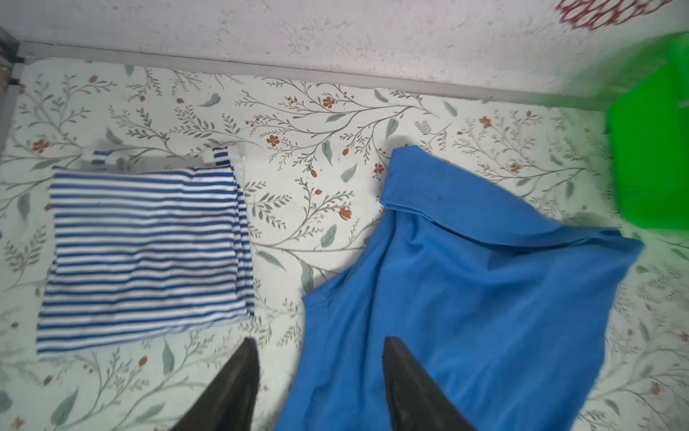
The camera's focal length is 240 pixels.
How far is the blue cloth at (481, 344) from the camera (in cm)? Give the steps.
Physical size ≈ 34.8 cm
Opposite edges: (329, 281), (590, 389)
Apparent size = √((590 - 329)² + (389 - 281)²) = 282 px
Depth = focal length · physical size / apparent size = 240 · 34.8 / 282 = 29.6 cm
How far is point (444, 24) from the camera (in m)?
0.306
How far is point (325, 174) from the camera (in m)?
0.312
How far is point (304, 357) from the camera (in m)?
0.267
